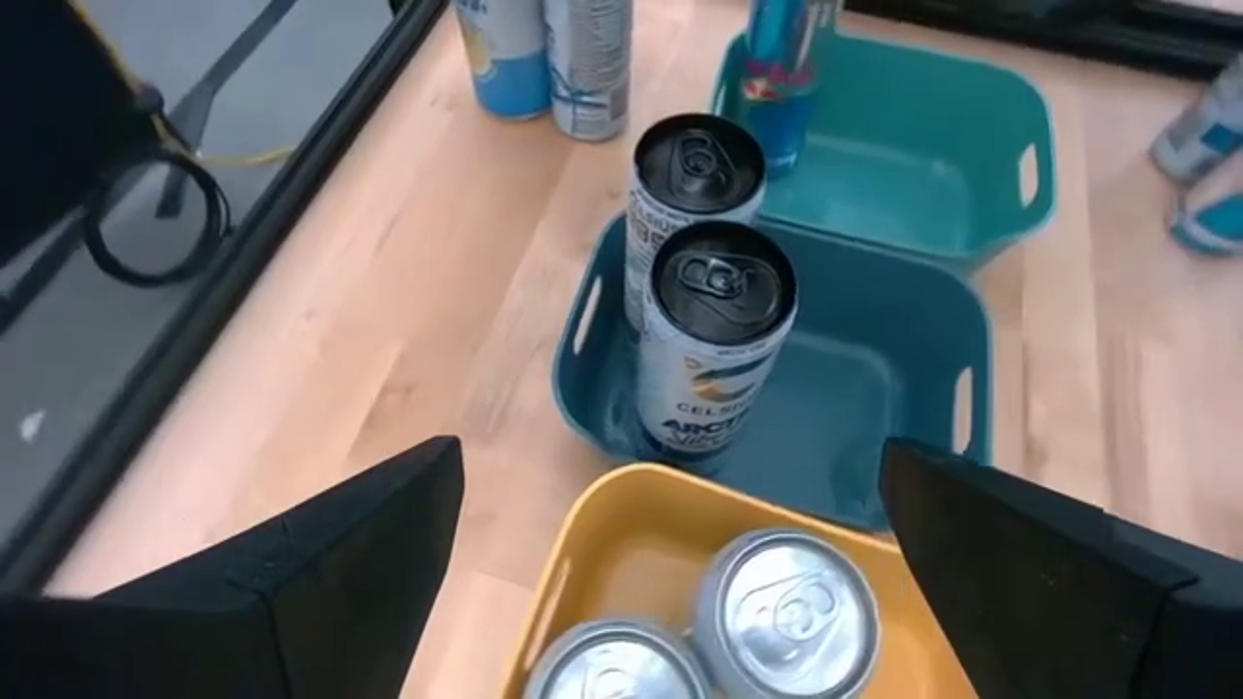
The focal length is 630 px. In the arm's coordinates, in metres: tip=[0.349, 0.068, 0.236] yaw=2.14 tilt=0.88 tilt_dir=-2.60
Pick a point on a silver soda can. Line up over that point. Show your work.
Silver soda can: at (787, 618)
Going straight down, the gripper lands at: (636, 632)
Error right in the picture ≈ 0.045 m
Error up in the picture ≈ -0.009 m, after correcting for the viewing angle (in raw pixels, the point is above the landing spot)
Picture right, in the arm's axes = (cos(yaw), sin(yaw)) = (cos(2.14), sin(2.14)) = (-0.539, 0.842)
Picture up, in the arm's axes = (-sin(yaw), cos(yaw)) = (-0.842, -0.539)
Move = error right × picture right + error up × picture up = 0.045 × (-0.539, 0.842) + (-0.009) × (-0.842, -0.539) = (-0.017, 0.043) m
Goal = tip + move = (0.349, 0.068) + (-0.017, 0.043) = (0.332, 0.111) m
Distance to move = √((-0.017)² + 0.043²) = 0.046 m
Lined up to begin with (within 0.02 m)? 0.046 ≥ 0.02, so no
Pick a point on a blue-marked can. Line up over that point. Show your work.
Blue-marked can: at (589, 61)
Going straight down, the gripper lands at: (636, 632)
Error right in the picture ≈ -0.030 m
Error up in the picture ≈ 0.328 m
Picture right, in the arm's axes = (cos(yaw), sin(yaw)) = (cos(2.14), sin(2.14)) = (-0.539, 0.842)
Picture up, in the arm's axes = (-sin(yaw), cos(yaw)) = (-0.842, -0.539)
Move = error right × picture right + error up × picture up = -0.030 × (-0.539, 0.842) + 0.328 × (-0.842, -0.539) = (-0.260, -0.202) m
Goal = tip + move = (0.349, 0.068) + (-0.260, -0.202) = (0.089, -0.134) m
Distance to move = √((-0.260)² + (-0.202)²) = 0.329 m
Lined up to begin with (within 0.02 m)? 0.329 ≥ 0.02, so no
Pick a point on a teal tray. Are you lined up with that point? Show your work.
Teal tray: at (929, 134)
Going straight down, the gripper lands at: (636, 632)
Error right in the picture ≈ 0.213 m
Error up in the picture ≈ 0.326 m
Picture right, in the arm's axes = (cos(yaw), sin(yaw)) = (cos(2.14), sin(2.14)) = (-0.539, 0.842)
Picture up, in the arm's axes = (-sin(yaw), cos(yaw)) = (-0.842, -0.539)
Move = error right × picture right + error up × picture up = 0.213 × (-0.539, 0.842) + 0.326 × (-0.842, -0.539) = (-0.389, 0.004) m
Goal = tip + move = (0.349, 0.068) + (-0.389, 0.004) = (-0.040, 0.072) m
Distance to move = √((-0.389)² + 0.004²) = 0.389 m
Lined up (within 0.02 m)? 0.389 ≥ 0.02, so no
